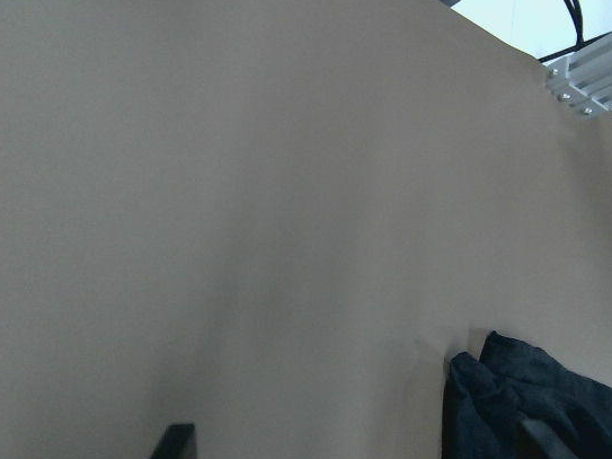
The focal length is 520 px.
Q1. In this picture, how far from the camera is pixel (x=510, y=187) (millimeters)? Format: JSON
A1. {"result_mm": 470}

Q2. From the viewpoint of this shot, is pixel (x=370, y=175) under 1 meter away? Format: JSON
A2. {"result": true}

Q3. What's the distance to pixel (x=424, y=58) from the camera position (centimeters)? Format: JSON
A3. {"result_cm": 45.3}

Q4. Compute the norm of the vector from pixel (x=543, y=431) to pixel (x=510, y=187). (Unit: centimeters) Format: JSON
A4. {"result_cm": 37.2}

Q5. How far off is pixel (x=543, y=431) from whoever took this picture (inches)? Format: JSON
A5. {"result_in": 5.1}

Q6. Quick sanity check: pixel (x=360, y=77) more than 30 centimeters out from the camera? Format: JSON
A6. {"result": true}

